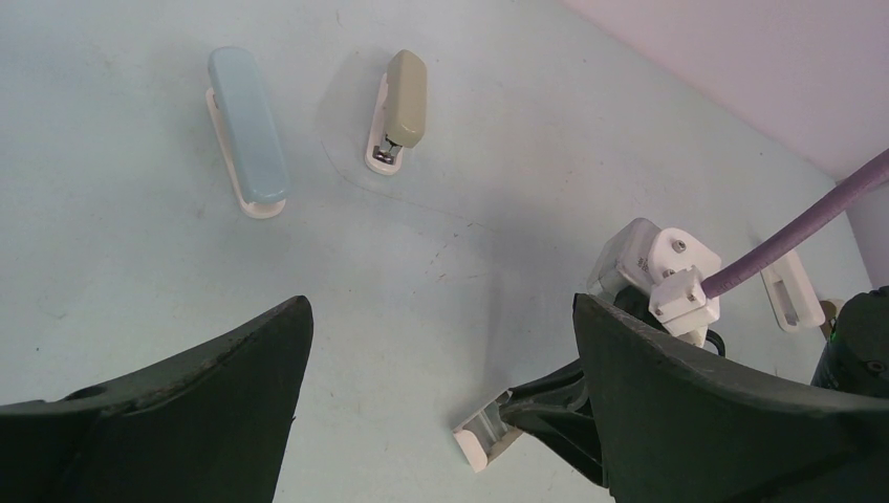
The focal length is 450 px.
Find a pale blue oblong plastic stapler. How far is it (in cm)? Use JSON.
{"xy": [236, 94], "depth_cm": 28.2}
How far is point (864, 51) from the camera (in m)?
0.609
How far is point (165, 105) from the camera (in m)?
0.308
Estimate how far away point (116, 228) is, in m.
0.267
